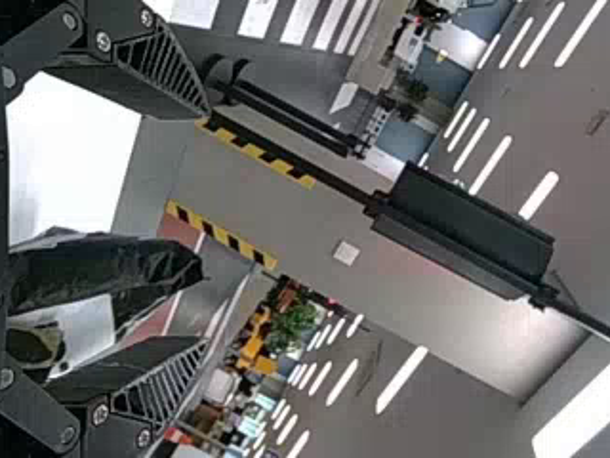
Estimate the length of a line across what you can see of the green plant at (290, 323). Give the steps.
Real span: about 123.9 cm
Endpoints: (272, 351), (305, 302)
Span in the image = sqrt((305 - 272)^2 + (351 - 302)^2) = 59 px
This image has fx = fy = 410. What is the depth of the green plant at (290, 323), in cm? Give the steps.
Depth = focal length * real span / span in the image = 410 * 123.9 / 59 = 861.0 cm
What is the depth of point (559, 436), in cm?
223.1
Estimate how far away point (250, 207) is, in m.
2.52
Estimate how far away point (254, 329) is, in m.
8.51
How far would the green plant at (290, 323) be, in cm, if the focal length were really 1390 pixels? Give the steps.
Depth = focal length * real span / span in the image = 1390 * 123.9 / 59 = 2919.0 cm
